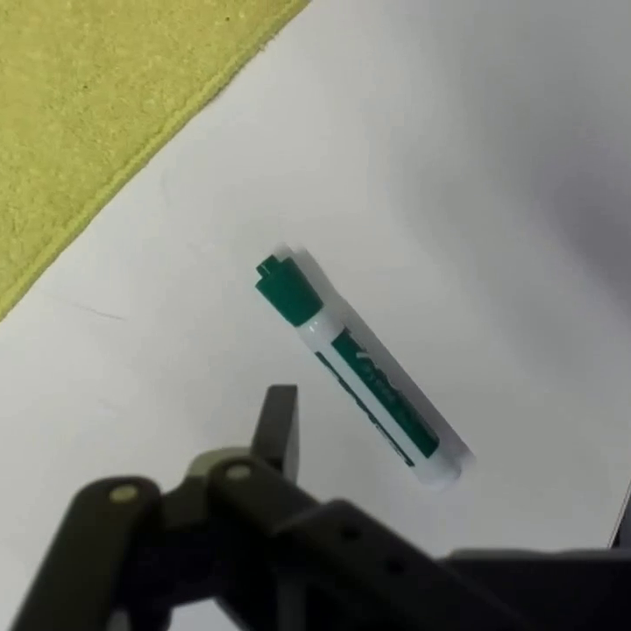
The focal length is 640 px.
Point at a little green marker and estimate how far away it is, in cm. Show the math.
Position in the image: (360, 386)
Endpoints: (263, 260), (451, 482)
Size in the image = √((451 - 263)² + (482 - 260)²) = 291 px
Actual size ≈ 12.0 cm
Depth = focal length · actual size / size in the image = 640 · 12.0 / 291 = 26.4 cm
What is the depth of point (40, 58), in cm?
23.8
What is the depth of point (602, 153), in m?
0.25
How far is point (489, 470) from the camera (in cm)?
28.7
